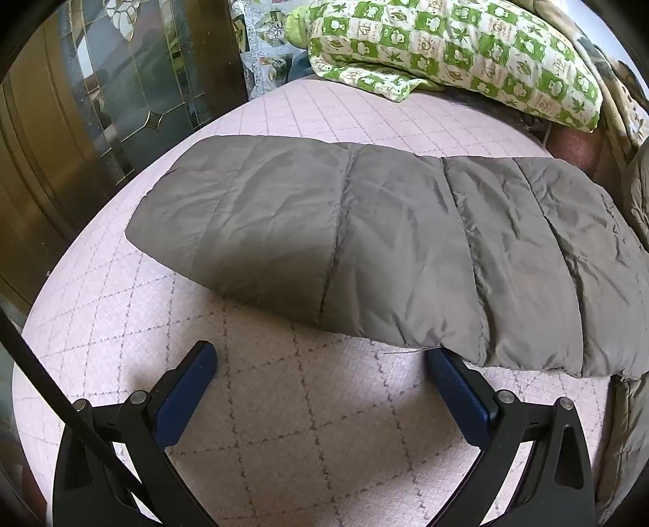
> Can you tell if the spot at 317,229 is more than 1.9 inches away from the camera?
Yes
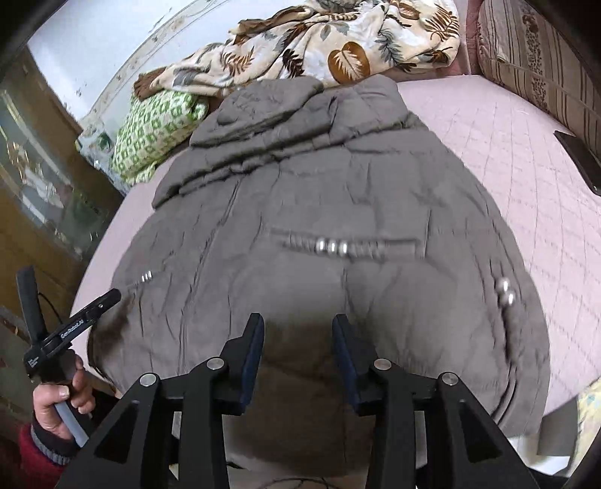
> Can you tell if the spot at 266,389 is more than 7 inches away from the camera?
No
